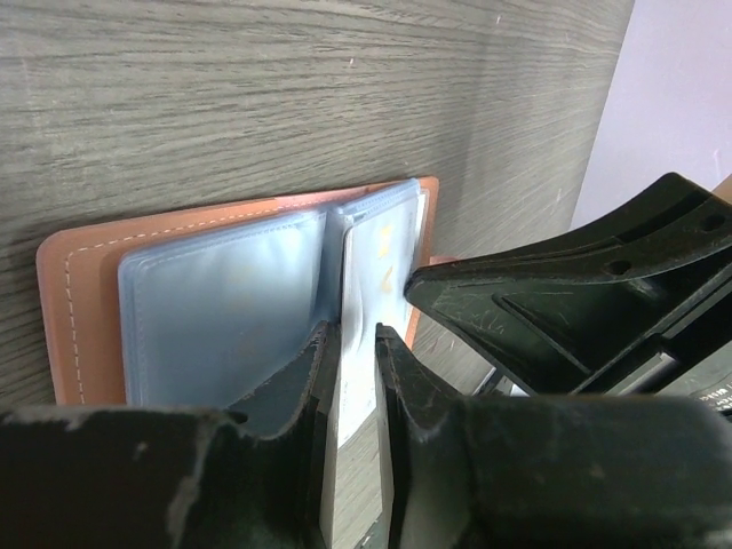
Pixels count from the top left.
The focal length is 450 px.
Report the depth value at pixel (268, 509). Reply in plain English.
The distance between the lens and pixel (268, 509) is 5.1 cm.
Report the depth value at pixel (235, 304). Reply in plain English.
The distance between the lens and pixel (235, 304) is 11.7 cm.
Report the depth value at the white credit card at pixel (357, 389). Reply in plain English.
The distance between the lens and the white credit card at pixel (357, 389) is 18.2 cm.
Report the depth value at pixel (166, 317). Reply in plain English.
The distance between the lens and pixel (166, 317) is 10.0 cm.
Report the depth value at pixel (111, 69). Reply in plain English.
The distance between the lens and pixel (111, 69) is 8.0 cm.
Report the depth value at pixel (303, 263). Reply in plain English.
The distance between the lens and pixel (303, 263) is 13.5 cm.
